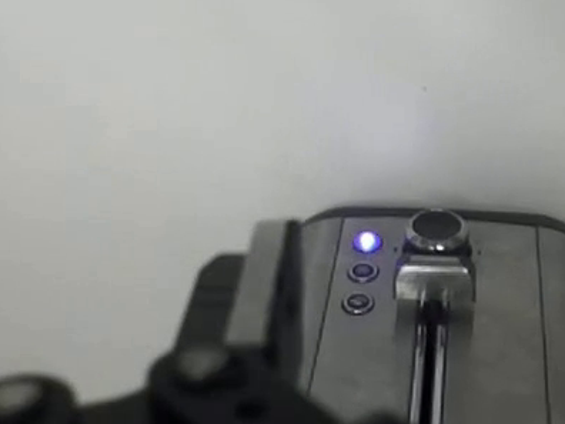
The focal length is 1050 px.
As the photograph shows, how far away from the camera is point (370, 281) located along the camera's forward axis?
16.67 inches

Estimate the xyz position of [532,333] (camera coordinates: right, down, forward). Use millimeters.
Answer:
(95, 46, 391)

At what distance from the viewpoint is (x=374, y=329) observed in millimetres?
400

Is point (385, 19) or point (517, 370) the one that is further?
point (385, 19)

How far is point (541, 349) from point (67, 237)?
0.790 ft

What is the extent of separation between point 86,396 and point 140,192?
132 mm

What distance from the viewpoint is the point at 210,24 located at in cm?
44.5

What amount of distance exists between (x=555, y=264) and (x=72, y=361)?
261mm

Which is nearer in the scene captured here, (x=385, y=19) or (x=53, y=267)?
(x=385, y=19)

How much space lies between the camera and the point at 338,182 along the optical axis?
0.470 meters

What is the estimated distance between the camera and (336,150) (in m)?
0.463

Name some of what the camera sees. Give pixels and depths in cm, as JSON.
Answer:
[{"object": "small light", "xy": [367, 240], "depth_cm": 44.6}, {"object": "lever", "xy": [437, 281], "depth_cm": 40.9}]

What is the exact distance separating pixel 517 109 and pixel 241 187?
131 millimetres

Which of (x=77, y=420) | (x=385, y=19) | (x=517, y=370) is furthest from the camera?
(x=385, y=19)

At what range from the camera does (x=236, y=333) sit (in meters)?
0.128

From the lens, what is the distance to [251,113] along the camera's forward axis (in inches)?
18.18

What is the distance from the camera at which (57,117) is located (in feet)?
1.588

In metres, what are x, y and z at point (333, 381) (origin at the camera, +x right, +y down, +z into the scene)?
(0.019, 0.061, 0.381)
